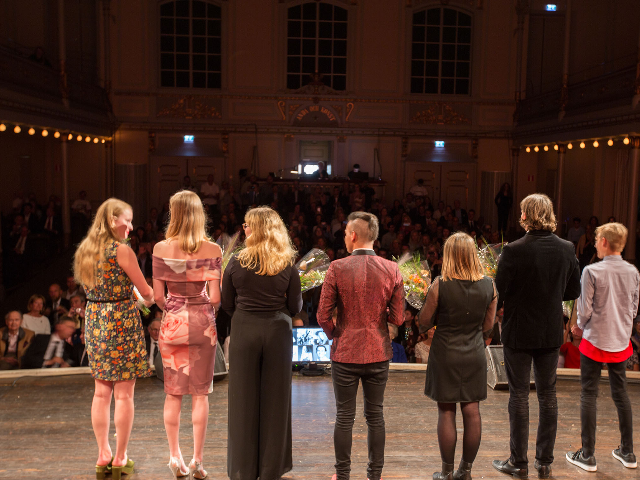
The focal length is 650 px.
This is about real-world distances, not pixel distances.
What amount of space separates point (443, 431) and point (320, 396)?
1.56 meters

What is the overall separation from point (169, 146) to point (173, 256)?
13471 millimetres

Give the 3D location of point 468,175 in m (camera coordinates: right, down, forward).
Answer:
(3.71, -1.63, 16.16)

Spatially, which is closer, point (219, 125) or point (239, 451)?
point (239, 451)

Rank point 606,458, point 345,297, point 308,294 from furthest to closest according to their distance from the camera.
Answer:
point 308,294
point 606,458
point 345,297

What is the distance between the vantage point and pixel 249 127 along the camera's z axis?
1584 cm

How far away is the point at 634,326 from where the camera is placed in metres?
5.75

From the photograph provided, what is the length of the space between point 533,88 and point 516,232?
3618 millimetres

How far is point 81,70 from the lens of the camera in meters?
15.1

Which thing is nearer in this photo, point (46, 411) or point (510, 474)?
point (510, 474)

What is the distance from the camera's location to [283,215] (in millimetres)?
13327

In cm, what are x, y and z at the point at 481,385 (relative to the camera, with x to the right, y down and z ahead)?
(76, 68, 302)

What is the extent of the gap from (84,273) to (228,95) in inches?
526

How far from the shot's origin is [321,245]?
9178mm

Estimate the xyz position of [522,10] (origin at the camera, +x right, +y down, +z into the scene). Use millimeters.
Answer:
(4860, -5525, 15460)

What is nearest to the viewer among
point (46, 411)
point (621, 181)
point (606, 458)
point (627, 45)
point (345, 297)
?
point (345, 297)

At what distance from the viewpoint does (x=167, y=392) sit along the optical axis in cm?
311

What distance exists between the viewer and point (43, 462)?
11.2 feet

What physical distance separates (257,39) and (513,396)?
548 inches

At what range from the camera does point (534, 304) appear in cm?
307

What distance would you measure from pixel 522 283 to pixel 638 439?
1.49 meters

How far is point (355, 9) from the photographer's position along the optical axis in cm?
1568
